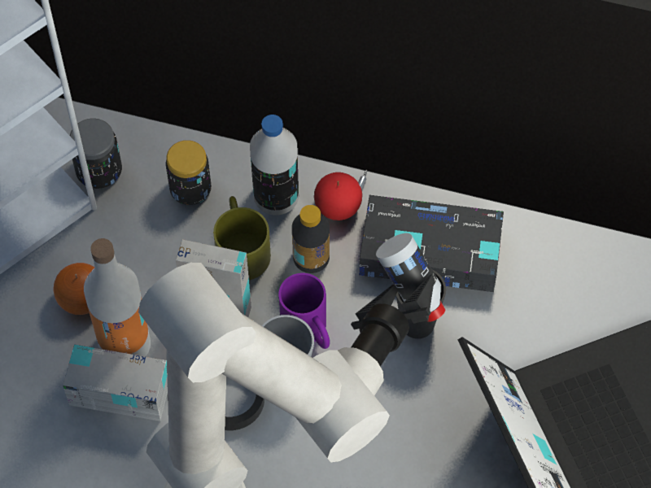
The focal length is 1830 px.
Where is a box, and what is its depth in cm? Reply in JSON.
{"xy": [116, 382], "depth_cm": 258.1}
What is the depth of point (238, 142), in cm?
285.3
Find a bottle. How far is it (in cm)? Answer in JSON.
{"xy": [311, 240], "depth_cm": 265.9}
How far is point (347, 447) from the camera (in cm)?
221.6
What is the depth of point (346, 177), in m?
2.749
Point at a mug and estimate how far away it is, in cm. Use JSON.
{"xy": [306, 303], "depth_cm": 271.6}
